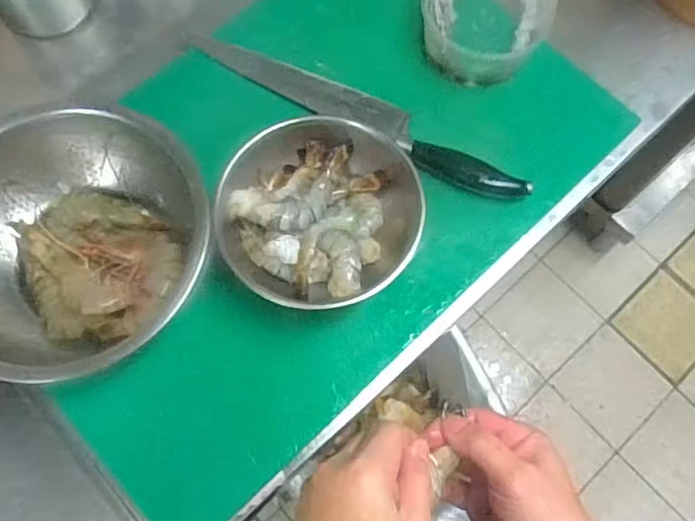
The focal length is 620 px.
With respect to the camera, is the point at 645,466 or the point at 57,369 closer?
the point at 57,369

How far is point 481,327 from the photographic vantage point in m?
1.442

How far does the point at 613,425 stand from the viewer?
53.65 inches

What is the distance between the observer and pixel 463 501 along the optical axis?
46.7cm

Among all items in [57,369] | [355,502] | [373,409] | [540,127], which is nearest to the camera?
[355,502]

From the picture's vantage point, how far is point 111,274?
0.530 metres

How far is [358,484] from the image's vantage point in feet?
1.200

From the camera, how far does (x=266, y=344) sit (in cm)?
55.3

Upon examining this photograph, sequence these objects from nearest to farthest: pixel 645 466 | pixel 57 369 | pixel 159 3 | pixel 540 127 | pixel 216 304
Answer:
1. pixel 57 369
2. pixel 216 304
3. pixel 540 127
4. pixel 159 3
5. pixel 645 466

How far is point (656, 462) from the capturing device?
1.329 metres

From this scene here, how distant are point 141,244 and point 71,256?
6.6cm

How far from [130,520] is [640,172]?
45.25 inches

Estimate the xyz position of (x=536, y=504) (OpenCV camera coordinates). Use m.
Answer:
(0.122, 0.156, 0.397)

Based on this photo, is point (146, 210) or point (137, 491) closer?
point (137, 491)

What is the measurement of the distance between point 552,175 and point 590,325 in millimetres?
929

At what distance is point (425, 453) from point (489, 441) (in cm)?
4.3

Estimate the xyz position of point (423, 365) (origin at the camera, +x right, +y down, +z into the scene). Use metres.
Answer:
(0.130, 0.180, 1.062)

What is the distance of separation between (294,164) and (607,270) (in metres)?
1.114

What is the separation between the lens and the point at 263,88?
0.616m

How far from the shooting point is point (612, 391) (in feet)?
4.517

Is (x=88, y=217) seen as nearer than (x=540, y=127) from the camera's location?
Yes

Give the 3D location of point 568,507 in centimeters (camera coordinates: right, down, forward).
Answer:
(14.2, 15.9, 39.9)
